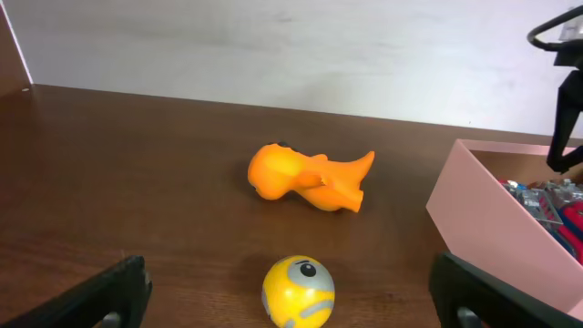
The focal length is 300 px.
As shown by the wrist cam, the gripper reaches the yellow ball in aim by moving down.
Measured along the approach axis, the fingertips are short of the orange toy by 210 mm.
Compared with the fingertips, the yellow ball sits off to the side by 5 mm to the right.
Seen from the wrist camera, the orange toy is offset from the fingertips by 34 mm to the right.
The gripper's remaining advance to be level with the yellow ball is 88 mm.
